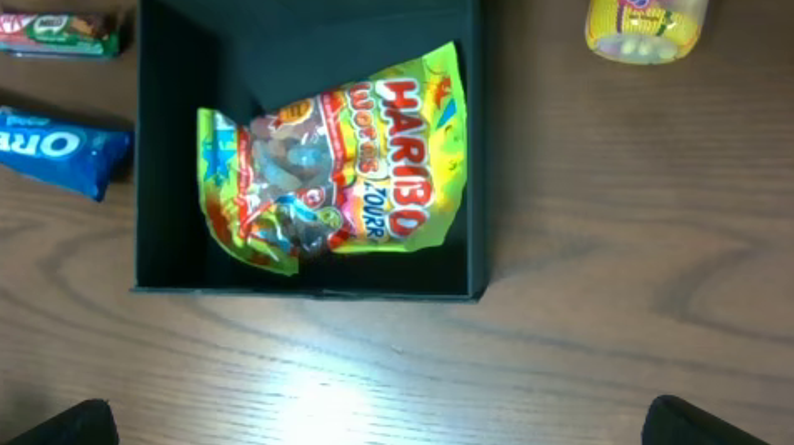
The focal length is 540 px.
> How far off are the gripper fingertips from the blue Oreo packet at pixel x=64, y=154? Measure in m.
0.370 m
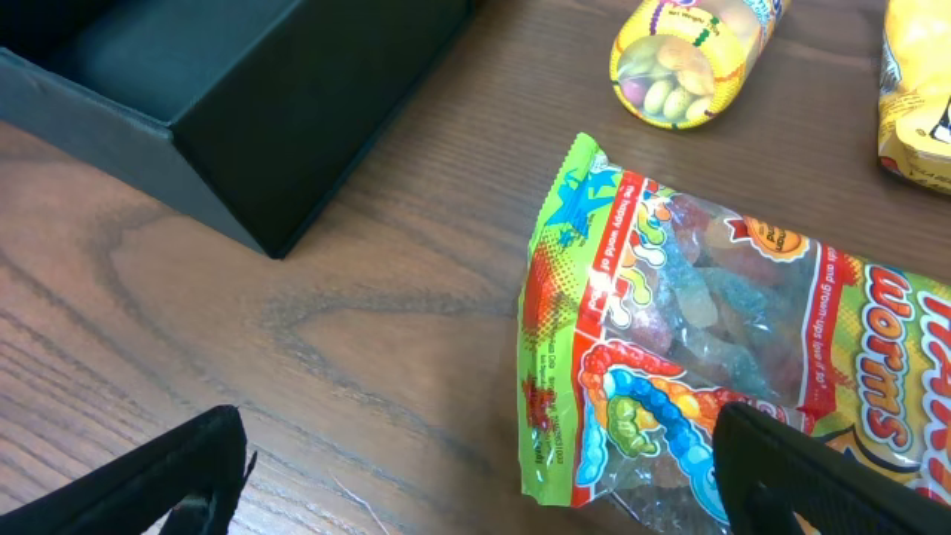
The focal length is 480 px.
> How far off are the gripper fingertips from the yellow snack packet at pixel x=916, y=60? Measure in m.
0.257 m
